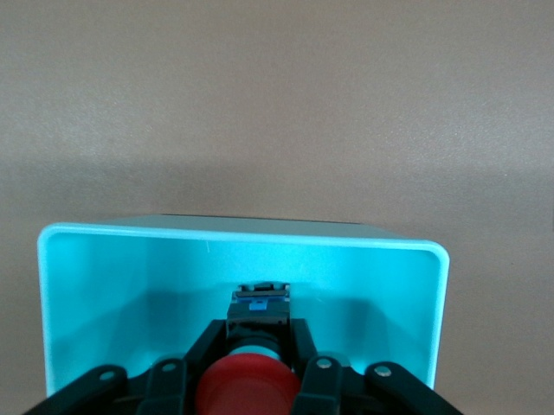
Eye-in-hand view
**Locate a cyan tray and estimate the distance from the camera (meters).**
(242, 235), 0.135 metres

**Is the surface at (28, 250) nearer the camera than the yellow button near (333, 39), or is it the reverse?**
can't see any yellow button

